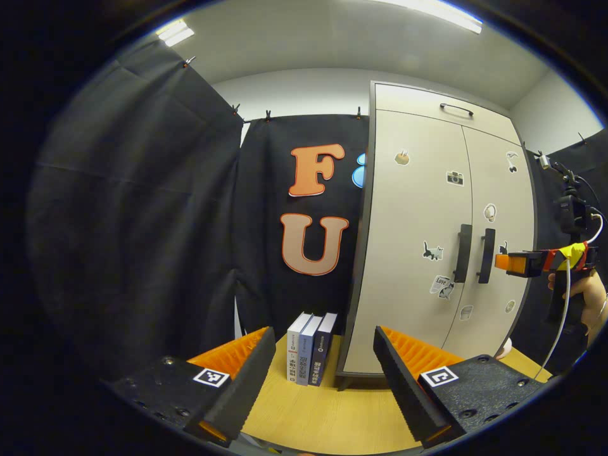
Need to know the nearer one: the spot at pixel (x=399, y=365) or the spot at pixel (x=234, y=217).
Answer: spot at pixel (x=399, y=365)
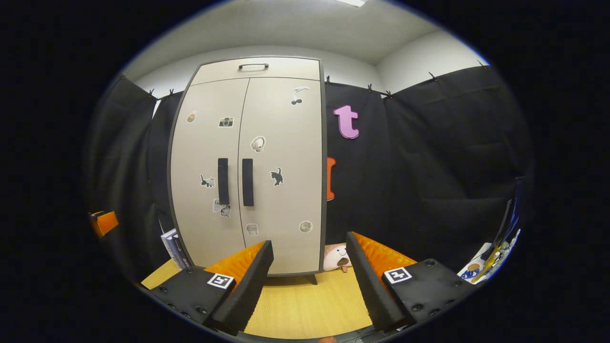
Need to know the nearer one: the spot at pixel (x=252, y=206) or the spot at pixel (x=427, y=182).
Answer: spot at pixel (x=252, y=206)
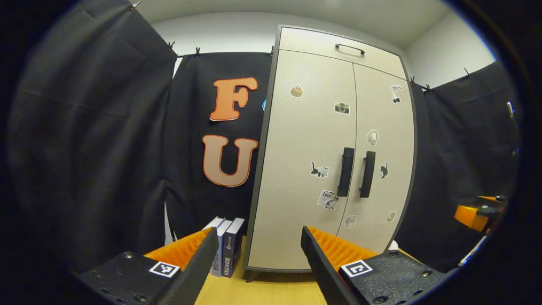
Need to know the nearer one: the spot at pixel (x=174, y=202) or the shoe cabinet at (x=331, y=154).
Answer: shoe cabinet at (x=331, y=154)
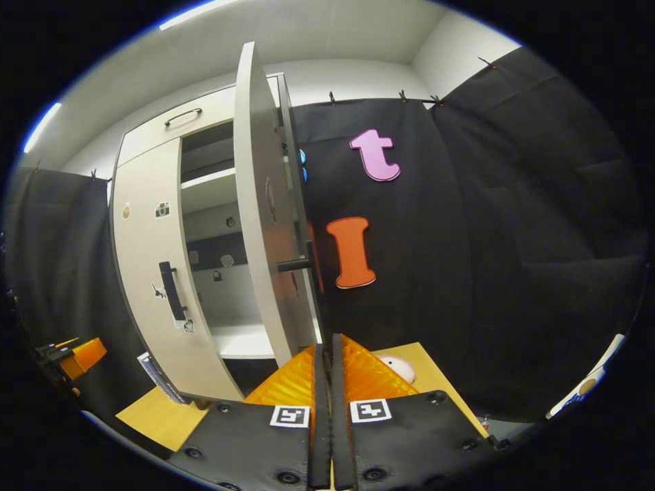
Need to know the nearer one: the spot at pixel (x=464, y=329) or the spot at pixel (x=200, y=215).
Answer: spot at pixel (x=200, y=215)
